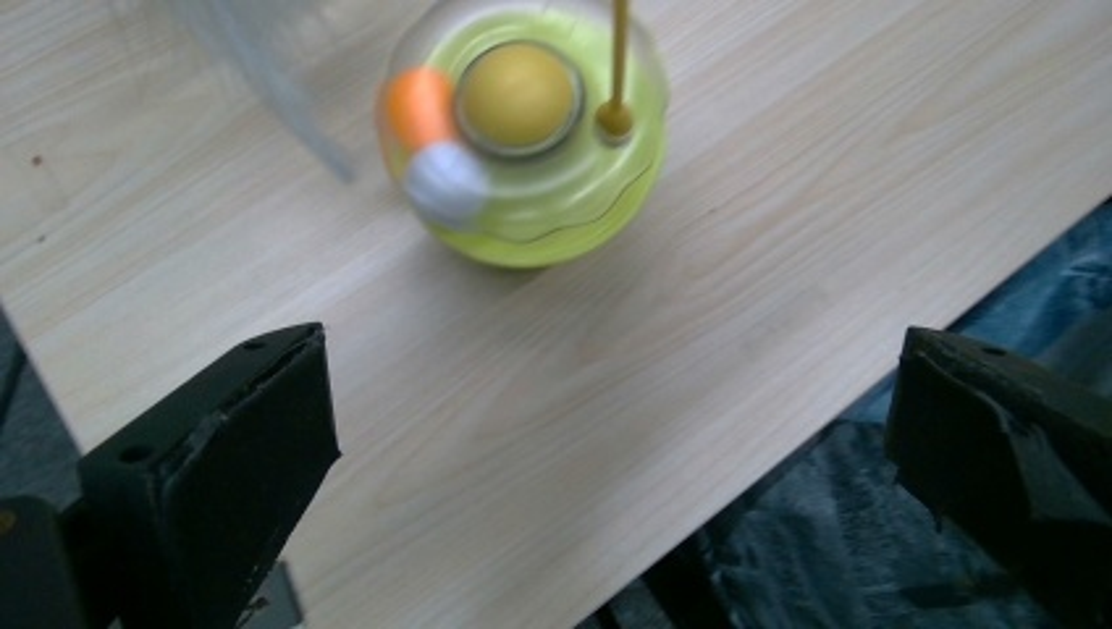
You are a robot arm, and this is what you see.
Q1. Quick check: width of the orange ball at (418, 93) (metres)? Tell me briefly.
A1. Looks like 0.020 m.

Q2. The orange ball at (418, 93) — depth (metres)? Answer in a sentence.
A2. It's 0.162 m away.

